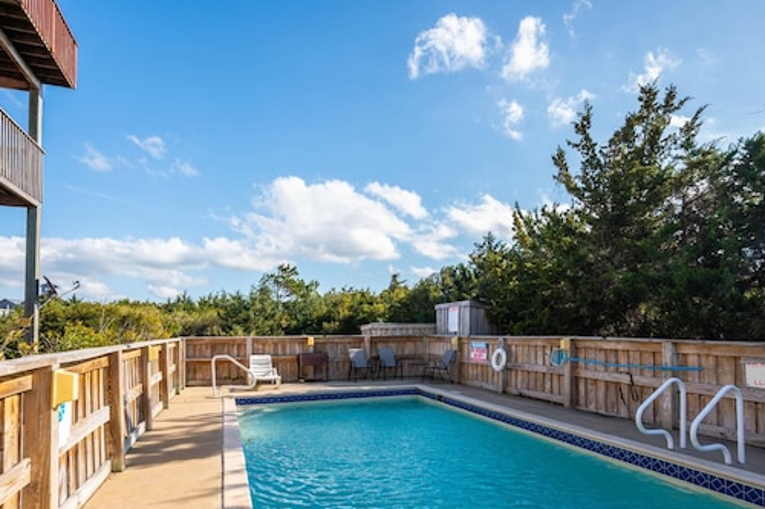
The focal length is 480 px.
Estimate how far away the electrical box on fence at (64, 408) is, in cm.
243.6
